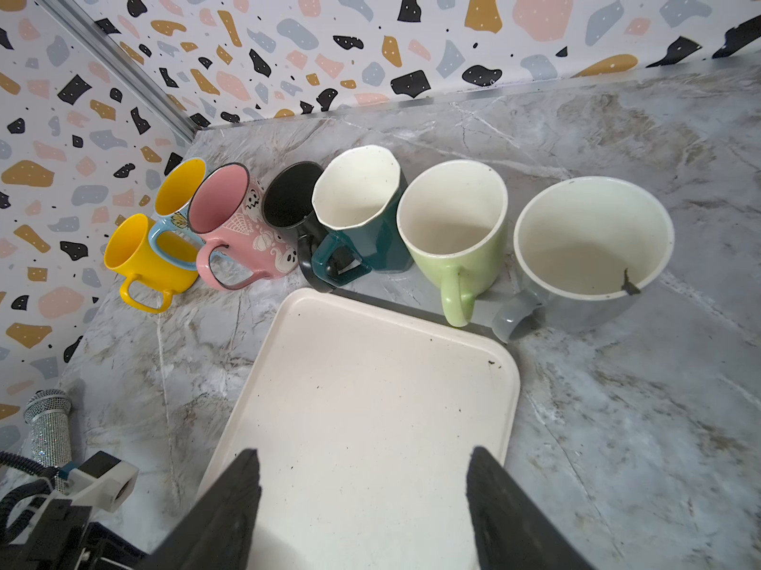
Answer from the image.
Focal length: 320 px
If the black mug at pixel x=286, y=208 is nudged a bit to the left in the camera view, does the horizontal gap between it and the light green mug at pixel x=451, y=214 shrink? no
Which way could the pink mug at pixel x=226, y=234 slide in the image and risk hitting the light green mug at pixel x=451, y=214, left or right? right
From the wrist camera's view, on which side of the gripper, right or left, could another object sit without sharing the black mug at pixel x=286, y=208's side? right
